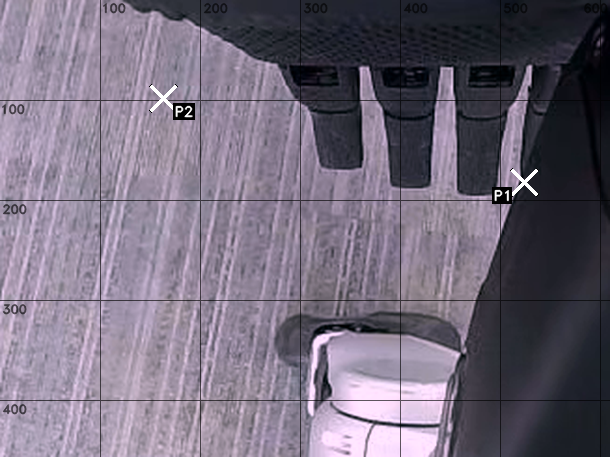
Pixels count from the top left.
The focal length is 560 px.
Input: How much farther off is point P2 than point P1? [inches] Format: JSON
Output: {"value_in": 21.3}
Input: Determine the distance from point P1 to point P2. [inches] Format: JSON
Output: {"value_in": 22.8}
